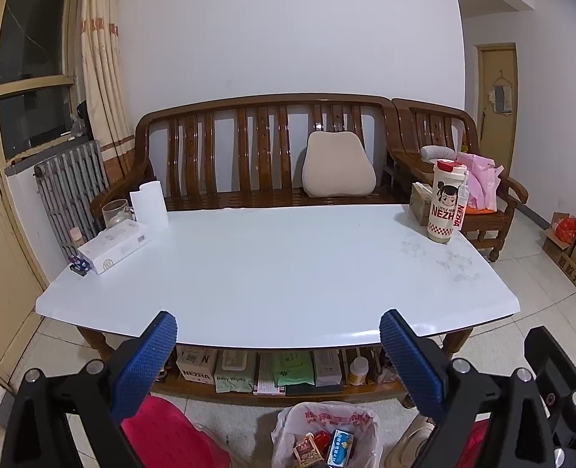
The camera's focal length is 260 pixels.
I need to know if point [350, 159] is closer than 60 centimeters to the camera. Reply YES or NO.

NO

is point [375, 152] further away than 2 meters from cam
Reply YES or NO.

NO

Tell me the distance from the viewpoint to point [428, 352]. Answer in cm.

It's roughly 7.5 centimeters from the lens.

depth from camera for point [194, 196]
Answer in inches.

It's roughly 60.6 inches from the lens.

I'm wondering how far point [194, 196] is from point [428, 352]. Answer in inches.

63.9 inches

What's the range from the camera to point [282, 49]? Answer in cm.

I'd say 129.1 centimeters.

